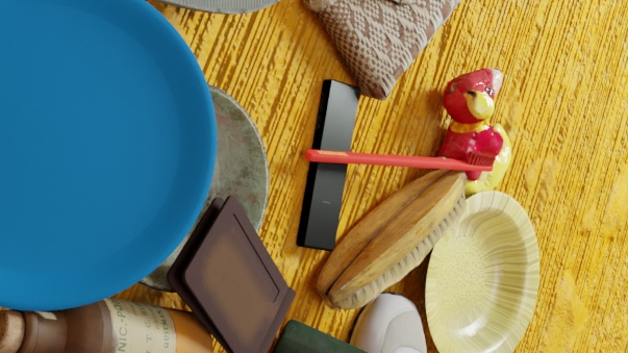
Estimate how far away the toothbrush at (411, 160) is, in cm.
87.1
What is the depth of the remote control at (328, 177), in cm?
84.7
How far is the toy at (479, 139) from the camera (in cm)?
95.2
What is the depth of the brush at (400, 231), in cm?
88.0
